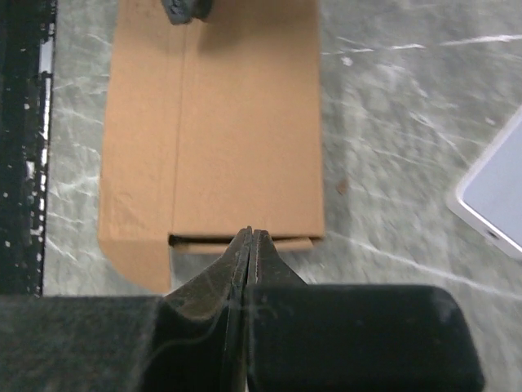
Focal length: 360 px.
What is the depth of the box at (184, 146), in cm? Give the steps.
Actual size ≈ 13.9 cm
Edge pixels: (103, 146), (320, 146)
Size in the image = 320 - 103 = 217 px
Distance = focal length * actual size / size in the image = 360 * 13.9 / 217 = 23.1 cm
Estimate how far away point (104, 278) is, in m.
0.277
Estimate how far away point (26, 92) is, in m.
0.307
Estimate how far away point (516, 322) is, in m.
0.251
